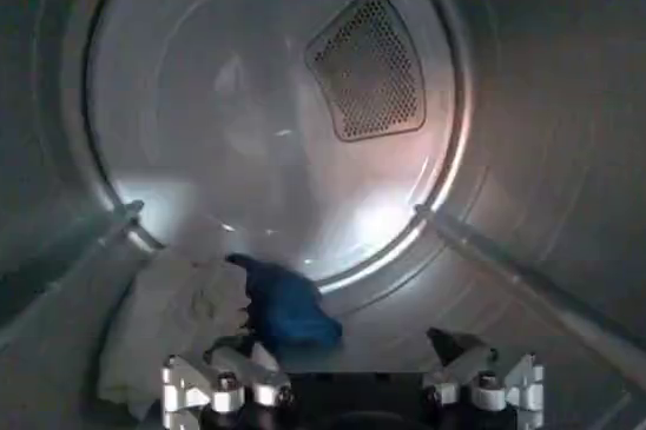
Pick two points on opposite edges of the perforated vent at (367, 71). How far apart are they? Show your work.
Physical size ~ 1.4 cm
Opposite edges: (322, 90), (416, 52)
Size in the image = sqrt((416 - 322)**2 + (90 - 52)**2) = 101 px
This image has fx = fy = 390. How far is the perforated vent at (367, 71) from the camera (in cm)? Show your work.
Depth = focal length * physical size / size in the image = 390 * 1.4 / 101 = 5.4 cm
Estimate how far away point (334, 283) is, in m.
0.061
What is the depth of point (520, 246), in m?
0.045
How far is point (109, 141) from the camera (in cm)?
5.2
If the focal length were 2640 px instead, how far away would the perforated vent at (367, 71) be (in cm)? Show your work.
Depth = focal length * physical size / size in the image = 2640 * 1.4 / 101 = 36.6 cm
